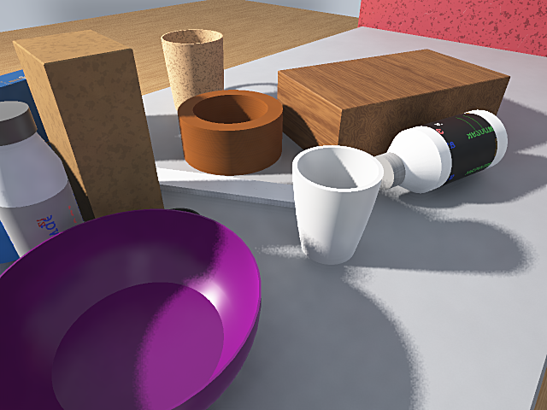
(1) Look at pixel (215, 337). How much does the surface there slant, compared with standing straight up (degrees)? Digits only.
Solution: 90
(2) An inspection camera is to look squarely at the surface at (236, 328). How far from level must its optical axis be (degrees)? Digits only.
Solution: 45
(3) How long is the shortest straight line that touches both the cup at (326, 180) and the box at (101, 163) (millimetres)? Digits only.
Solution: 103
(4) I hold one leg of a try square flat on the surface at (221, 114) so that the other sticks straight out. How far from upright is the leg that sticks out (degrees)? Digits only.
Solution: 90
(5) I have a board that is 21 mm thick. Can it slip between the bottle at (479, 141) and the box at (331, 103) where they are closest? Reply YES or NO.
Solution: NO.
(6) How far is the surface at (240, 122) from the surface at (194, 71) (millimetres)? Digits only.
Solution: 88
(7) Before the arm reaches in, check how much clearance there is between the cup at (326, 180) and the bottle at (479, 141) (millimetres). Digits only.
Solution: 47
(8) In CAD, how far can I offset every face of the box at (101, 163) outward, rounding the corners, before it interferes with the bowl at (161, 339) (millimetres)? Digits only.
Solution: 33
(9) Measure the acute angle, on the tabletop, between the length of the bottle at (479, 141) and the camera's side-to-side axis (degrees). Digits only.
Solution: 30
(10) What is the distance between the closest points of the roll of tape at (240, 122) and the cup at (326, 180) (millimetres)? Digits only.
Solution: 94
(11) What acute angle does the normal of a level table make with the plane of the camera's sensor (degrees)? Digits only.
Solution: 36
